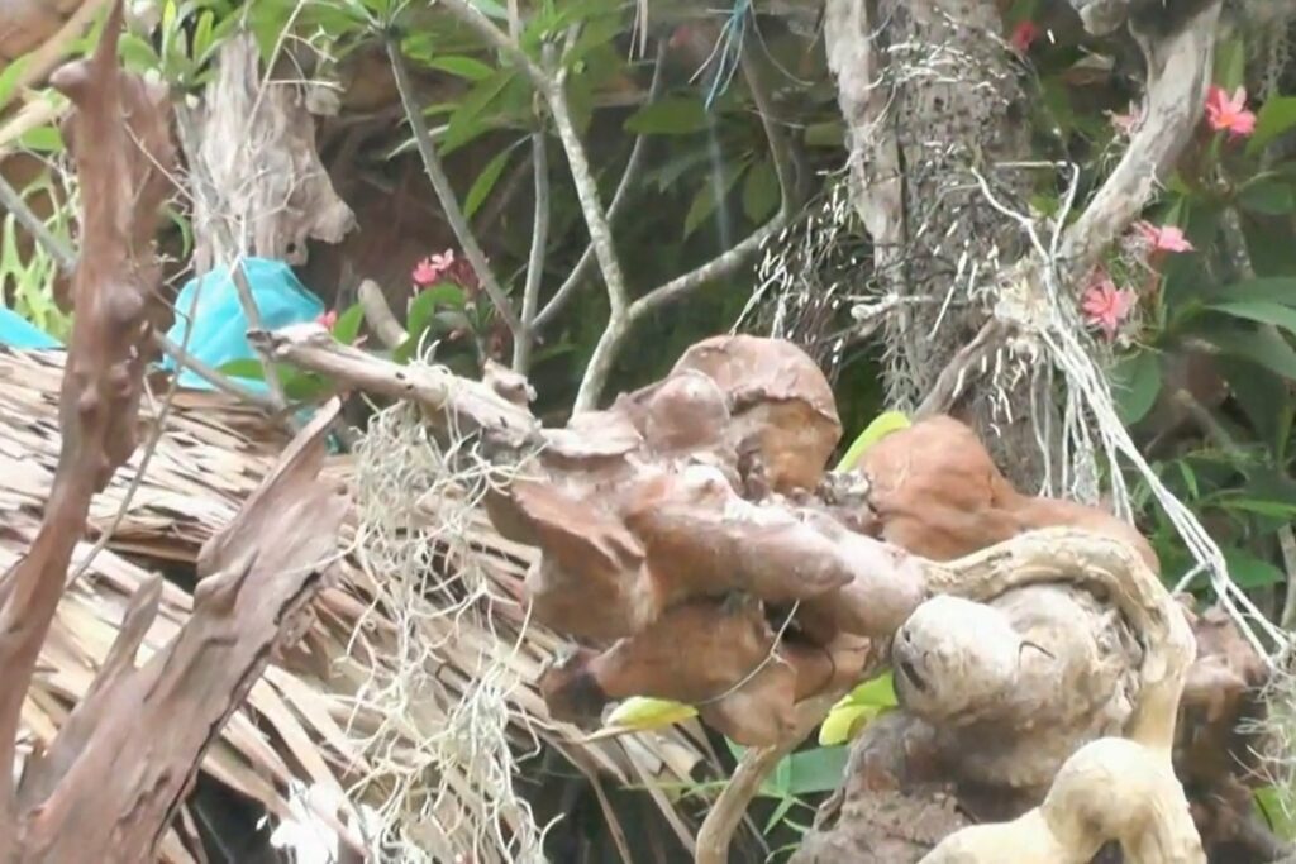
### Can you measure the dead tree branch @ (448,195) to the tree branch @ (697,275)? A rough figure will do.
1 foot

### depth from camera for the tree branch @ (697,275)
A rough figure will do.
9 feet

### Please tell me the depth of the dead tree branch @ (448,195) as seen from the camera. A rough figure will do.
9 feet

